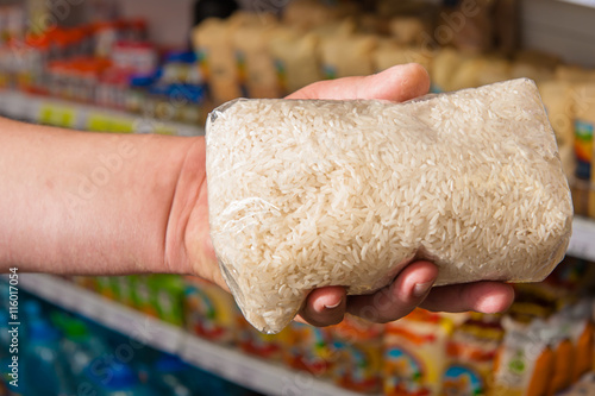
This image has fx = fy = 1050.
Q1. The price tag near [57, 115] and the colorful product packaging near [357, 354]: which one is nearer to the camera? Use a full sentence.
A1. Comparing how far the price tag near [57, 115] and the colorful product packaging near [357, 354] are from the camera, the nearer is the colorful product packaging.

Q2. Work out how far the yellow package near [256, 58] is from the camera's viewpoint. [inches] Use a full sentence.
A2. The distance from the camera to the yellow package near [256, 58] is 64.5 in.

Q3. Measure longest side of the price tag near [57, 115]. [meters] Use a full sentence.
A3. The true length of the price tag near [57, 115], not its pixel size, is 0.064 m.

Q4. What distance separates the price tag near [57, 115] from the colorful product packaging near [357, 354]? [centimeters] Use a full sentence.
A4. As the crow flies, the price tag near [57, 115] to the colorful product packaging near [357, 354] is 70.6 cm.

